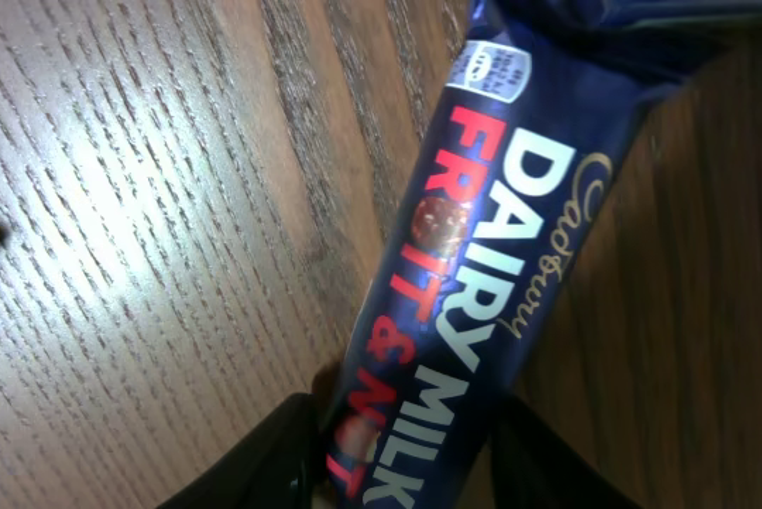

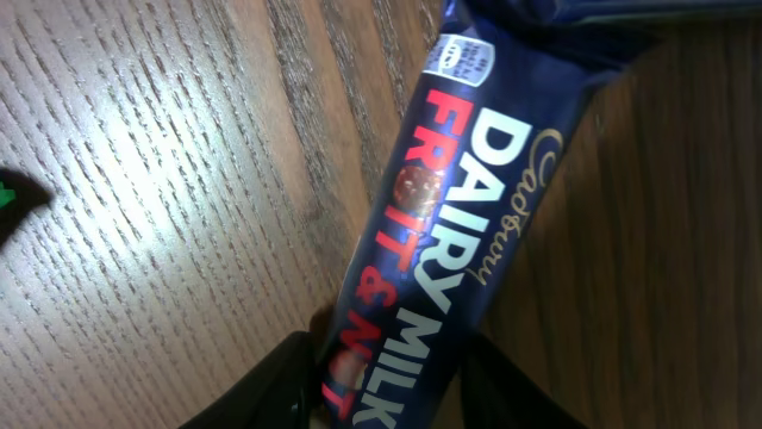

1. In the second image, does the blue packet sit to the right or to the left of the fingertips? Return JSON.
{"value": "right"}
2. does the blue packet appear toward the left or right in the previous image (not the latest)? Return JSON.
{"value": "right"}
